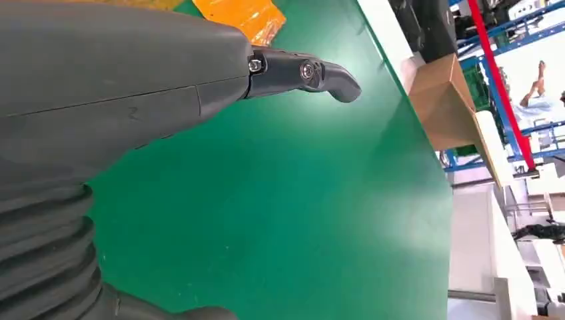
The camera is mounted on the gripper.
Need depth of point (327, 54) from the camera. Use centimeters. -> Maybe 54.1 cm.
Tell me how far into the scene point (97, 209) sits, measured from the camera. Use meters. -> It's about 0.219 m away.
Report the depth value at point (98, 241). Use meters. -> I'd estimate 0.214 m.
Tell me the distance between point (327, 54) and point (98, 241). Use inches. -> Straight line: 18.7 in.
